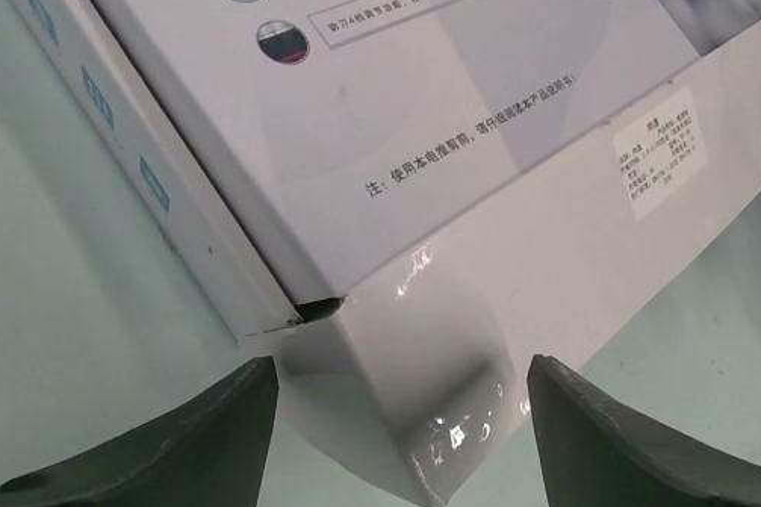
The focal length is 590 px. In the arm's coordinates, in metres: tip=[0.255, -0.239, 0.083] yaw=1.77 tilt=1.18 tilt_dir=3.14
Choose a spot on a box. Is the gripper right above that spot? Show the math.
Box: at (427, 149)
Going straight down, the gripper lands at: (397, 371)
Offset right in the picture: about -0.001 m
Offset up in the picture: about 0.052 m
Picture right, in the arm's axes = (cos(yaw), sin(yaw)) = (cos(1.77), sin(1.77)) = (-0.198, 0.980)
Picture up, in the arm's axes = (-sin(yaw), cos(yaw)) = (-0.980, -0.198)
Move = offset right * picture right + offset up * picture up = -0.001 * (-0.198, 0.980) + 0.052 * (-0.980, -0.198) = (-0.051, -0.011) m
Goal = tip + move = (0.255, -0.239) + (-0.051, -0.011) = (0.204, -0.250) m
Distance to move = sqrt((-0.051)^2 + (-0.011)^2) = 0.052 m
Lined up (within 0.02 m)? 0.052 >= 0.02, so no
